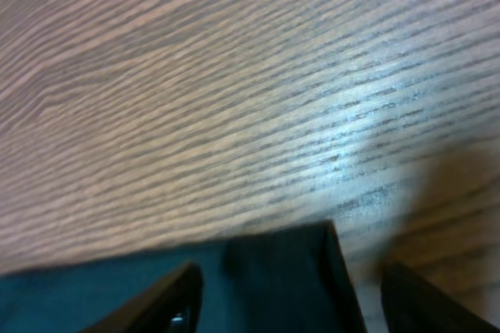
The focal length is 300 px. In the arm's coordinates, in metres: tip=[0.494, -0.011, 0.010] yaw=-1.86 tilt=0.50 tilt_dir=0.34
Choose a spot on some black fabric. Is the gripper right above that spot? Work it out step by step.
Black fabric: at (278, 291)
Going straight down, the gripper lands at: (301, 263)
Error right in the picture ≈ -0.008 m
Error up in the picture ≈ -0.011 m
Picture right, in the arm's axes = (cos(yaw), sin(yaw)) = (cos(-1.86), sin(-1.86)) = (-0.285, -0.958)
Picture up, in the arm's axes = (-sin(yaw), cos(yaw)) = (0.958, -0.285)
Move = error right × picture right + error up × picture up = -0.008 × (-0.285, -0.958) + (-0.011) × (0.958, -0.285) = (-0.008, 0.011) m
New position = tip + move = (0.494, -0.011) + (-0.008, 0.011) = (0.486, 0.000) m
Distance to move = √((-0.008)² + 0.011²) = 0.014 m
Lined up (within 0.02 m)? 0.014 < 0.02, so yes
